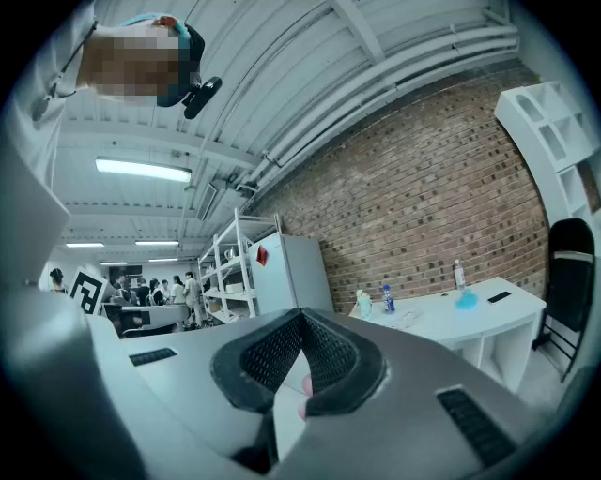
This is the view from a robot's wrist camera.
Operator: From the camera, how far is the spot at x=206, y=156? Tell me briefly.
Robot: Close to 4.5 feet.
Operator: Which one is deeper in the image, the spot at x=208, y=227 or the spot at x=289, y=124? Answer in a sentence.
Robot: The spot at x=208, y=227, it's more distant.
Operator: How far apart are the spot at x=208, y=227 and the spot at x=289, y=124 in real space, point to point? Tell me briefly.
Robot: About 11.6 feet, straight-line.
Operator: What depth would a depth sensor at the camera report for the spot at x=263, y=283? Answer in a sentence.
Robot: The camera is 4.0 feet from the spot at x=263, y=283.
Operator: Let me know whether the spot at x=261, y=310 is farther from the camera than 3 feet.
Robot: Yes
